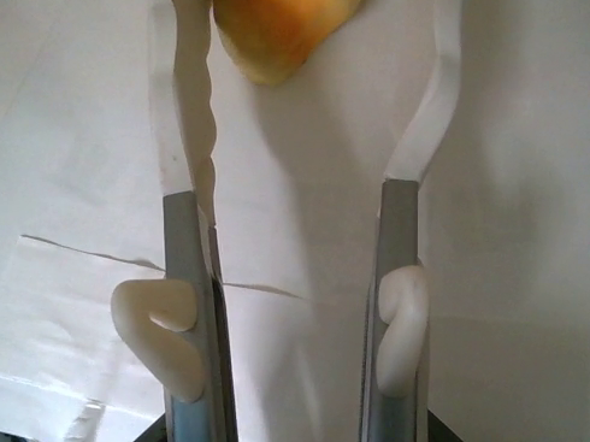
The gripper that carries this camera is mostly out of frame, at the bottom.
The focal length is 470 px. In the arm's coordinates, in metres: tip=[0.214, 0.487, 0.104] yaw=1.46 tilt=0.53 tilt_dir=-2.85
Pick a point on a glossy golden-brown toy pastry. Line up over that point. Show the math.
Glossy golden-brown toy pastry: pixel (283, 21)
Spot straight below the gripper: (349, 356)
Gap right in the image ≈ -0.018 m
Gap up in the image ≈ 0.119 m
Image right, in the arm's axes = (cos(yaw), sin(yaw)) = (cos(1.46), sin(1.46)) = (0.111, 0.994)
Image up, in the arm's axes = (-sin(yaw), cos(yaw)) = (-0.994, 0.111)
Move = gap right * image right + gap up * image up = -0.018 * (0.111, 0.994) + 0.119 * (-0.994, 0.111) = (-0.120, -0.005) m
Goal = tip + move = (0.214, 0.487) + (-0.120, -0.005) = (0.094, 0.482) m
Length of the move = sqrt((-0.120)^2 + (-0.005)^2) = 0.120 m
Lined up to begin with (within 0.02 m)? 0.120 >= 0.02, so no
